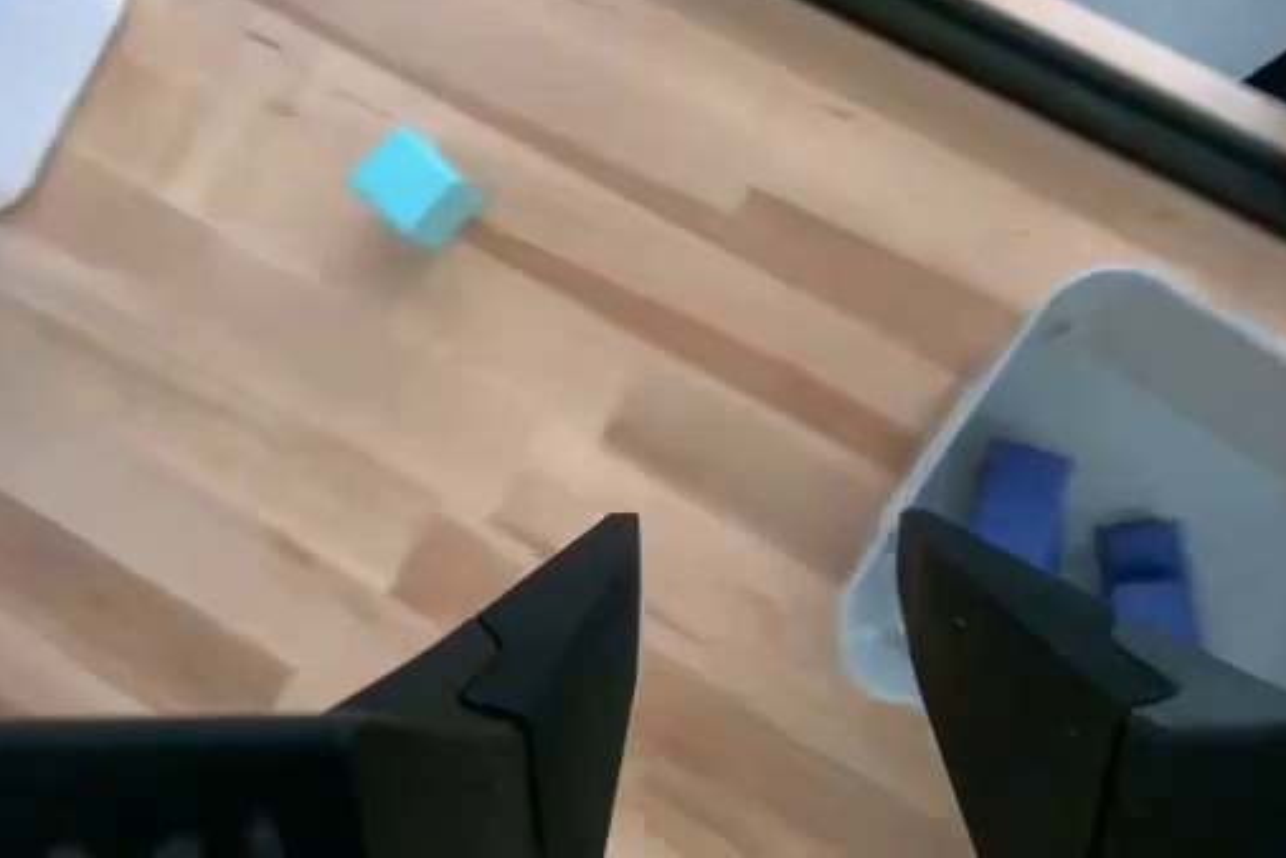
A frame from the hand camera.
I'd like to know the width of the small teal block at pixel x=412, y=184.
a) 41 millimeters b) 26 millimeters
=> a
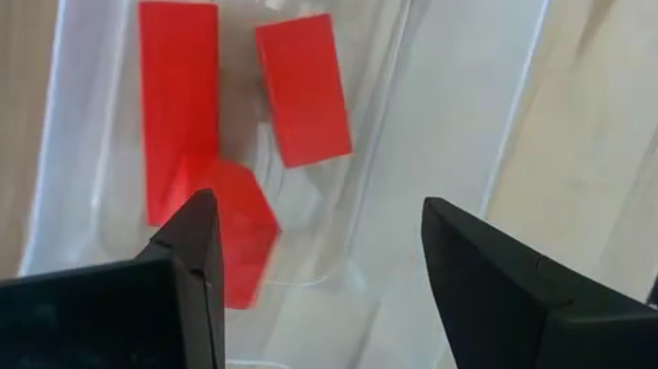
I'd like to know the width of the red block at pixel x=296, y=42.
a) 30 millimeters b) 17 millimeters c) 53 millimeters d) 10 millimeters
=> a
